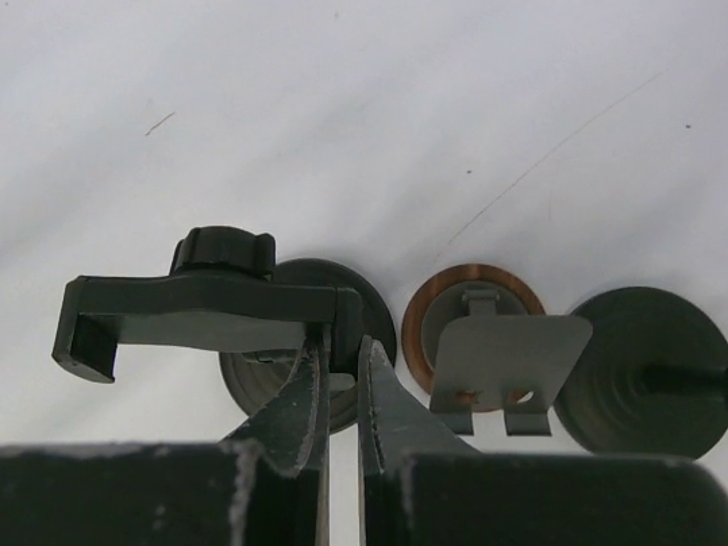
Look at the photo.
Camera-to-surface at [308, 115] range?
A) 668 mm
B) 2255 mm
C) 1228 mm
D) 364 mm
D) 364 mm
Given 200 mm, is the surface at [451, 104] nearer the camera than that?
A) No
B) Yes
A) No
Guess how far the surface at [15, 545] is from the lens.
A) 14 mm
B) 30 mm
B) 30 mm
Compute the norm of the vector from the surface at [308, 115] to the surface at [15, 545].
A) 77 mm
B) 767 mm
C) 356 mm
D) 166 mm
C) 356 mm
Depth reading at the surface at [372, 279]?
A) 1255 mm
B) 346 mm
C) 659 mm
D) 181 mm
B) 346 mm
